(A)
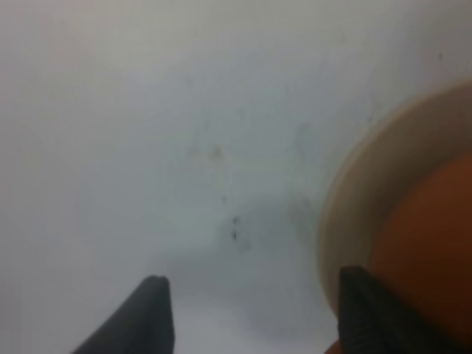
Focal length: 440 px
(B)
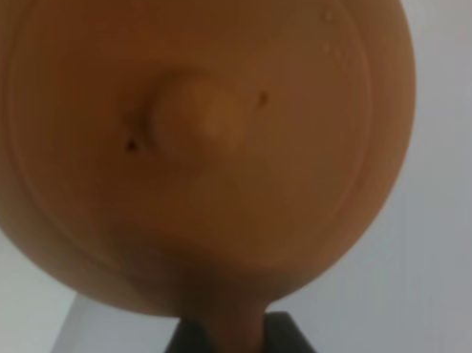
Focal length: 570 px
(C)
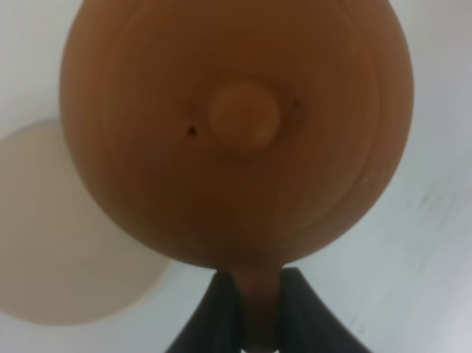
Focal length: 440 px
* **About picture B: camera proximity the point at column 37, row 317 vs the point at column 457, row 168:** the point at column 37, row 317
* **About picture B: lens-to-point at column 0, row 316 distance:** 24.6 centimetres
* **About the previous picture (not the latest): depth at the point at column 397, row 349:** 35.2 centimetres
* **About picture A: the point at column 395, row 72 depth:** 13.2 centimetres
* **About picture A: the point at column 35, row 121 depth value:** 14.5 centimetres
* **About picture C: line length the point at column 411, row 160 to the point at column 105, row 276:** 19.5 centimetres
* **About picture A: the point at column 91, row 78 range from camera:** 14.0 centimetres
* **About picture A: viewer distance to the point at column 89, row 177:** 14.8 centimetres
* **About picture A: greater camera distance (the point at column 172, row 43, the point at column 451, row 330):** the point at column 172, row 43
